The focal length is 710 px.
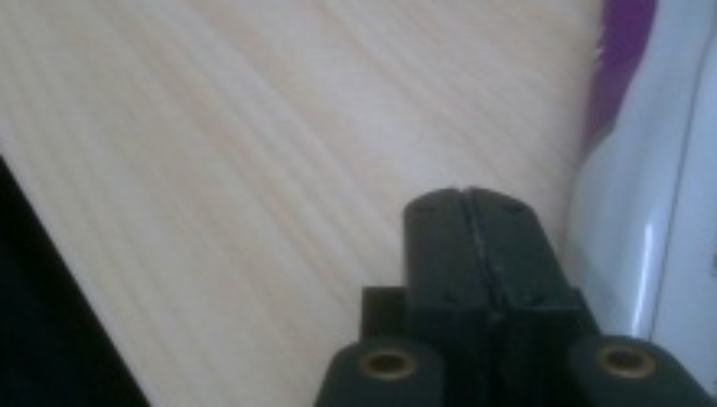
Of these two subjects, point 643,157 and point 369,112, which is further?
point 369,112

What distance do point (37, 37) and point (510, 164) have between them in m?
0.11

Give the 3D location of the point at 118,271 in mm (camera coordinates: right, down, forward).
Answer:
(-46, 13, 139)

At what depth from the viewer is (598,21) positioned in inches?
5.93

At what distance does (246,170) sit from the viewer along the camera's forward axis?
145 millimetres

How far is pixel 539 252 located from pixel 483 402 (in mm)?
20

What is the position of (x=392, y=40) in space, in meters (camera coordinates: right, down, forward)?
(0.008, -0.036, 0.154)

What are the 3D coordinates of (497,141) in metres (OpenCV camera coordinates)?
(0.028, -0.013, 0.142)

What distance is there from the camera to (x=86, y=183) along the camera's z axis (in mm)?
148

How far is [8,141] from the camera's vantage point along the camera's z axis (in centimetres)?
15.4

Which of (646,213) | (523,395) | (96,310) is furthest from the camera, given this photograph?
(96,310)

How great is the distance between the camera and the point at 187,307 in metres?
0.13

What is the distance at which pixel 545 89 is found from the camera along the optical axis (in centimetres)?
14.5

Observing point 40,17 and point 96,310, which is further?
point 40,17

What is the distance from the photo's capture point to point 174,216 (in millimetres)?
142

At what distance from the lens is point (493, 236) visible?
0.290 ft

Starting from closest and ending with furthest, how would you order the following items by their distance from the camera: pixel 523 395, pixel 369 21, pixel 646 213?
pixel 523 395 → pixel 646 213 → pixel 369 21

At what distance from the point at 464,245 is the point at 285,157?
0.216ft

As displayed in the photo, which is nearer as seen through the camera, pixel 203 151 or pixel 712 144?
pixel 712 144

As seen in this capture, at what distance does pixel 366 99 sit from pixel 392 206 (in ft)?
0.08

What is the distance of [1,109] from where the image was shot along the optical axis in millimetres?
158
